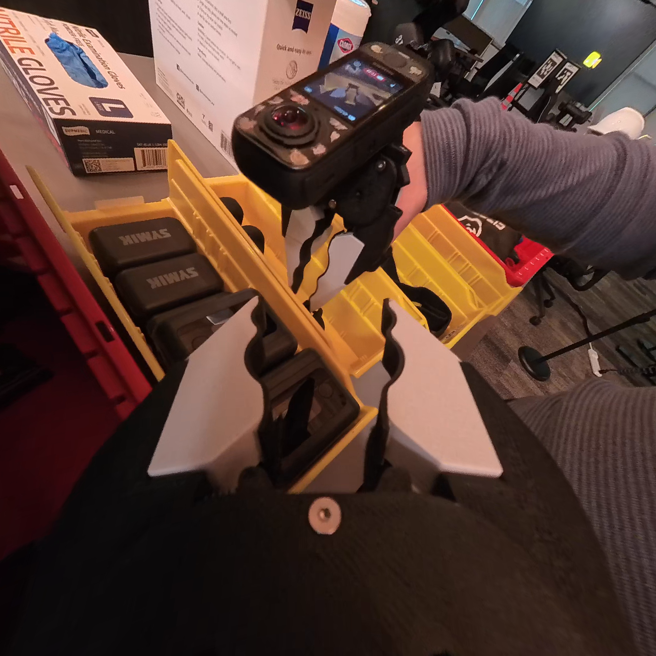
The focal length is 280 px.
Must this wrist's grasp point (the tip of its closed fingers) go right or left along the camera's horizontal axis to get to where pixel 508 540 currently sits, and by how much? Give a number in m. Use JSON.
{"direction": "right", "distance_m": 0.031}

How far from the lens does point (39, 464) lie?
188 mm

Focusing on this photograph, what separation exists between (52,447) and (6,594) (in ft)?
0.26

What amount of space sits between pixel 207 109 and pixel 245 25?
0.14 meters

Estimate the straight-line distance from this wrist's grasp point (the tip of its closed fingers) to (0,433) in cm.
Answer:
24.5

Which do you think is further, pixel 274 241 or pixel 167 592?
pixel 274 241

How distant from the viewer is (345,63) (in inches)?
4.95

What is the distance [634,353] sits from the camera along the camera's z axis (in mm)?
2552

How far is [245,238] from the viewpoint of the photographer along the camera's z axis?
0.23 metres

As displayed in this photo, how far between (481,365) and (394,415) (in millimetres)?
1791

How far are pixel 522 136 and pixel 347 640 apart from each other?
0.896ft

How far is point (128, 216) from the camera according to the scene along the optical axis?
0.26m

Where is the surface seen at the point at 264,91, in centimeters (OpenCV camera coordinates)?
(-8.1, -30.1, 35.0)

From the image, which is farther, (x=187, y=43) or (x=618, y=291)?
(x=618, y=291)

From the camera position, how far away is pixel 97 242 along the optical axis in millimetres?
222

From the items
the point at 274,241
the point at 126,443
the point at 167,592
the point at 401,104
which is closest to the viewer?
the point at 167,592

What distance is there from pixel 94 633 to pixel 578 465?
227mm

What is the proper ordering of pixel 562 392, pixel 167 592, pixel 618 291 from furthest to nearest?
pixel 618 291 > pixel 562 392 > pixel 167 592

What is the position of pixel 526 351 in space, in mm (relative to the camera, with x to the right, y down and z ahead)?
(1298, 153, 1798)

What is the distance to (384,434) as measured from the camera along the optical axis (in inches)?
3.12

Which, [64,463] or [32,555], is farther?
[64,463]

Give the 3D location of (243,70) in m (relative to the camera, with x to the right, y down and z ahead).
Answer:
(-0.104, -0.316, 0.338)

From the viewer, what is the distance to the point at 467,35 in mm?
4825

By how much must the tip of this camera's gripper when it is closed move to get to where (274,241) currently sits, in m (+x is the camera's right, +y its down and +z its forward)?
(-0.070, -0.098, 0.208)

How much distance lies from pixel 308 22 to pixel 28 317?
1.395 ft

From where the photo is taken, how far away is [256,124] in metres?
0.11

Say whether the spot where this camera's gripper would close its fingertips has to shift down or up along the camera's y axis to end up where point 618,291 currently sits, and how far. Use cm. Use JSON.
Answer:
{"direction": "up", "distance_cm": 41.5}
